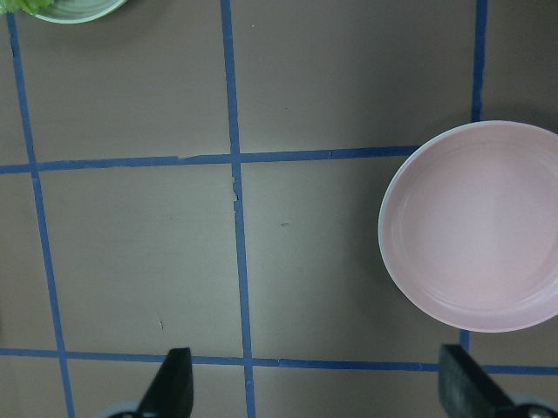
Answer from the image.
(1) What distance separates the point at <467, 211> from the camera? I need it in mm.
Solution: about 407 mm
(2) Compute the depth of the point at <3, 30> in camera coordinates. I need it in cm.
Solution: about 44.5 cm
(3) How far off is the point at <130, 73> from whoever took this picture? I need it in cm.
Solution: about 43.3 cm
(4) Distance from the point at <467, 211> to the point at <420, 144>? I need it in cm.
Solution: about 8.2 cm
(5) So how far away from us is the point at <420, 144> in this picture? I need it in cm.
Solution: about 40.7 cm
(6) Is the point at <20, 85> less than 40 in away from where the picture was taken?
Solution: yep
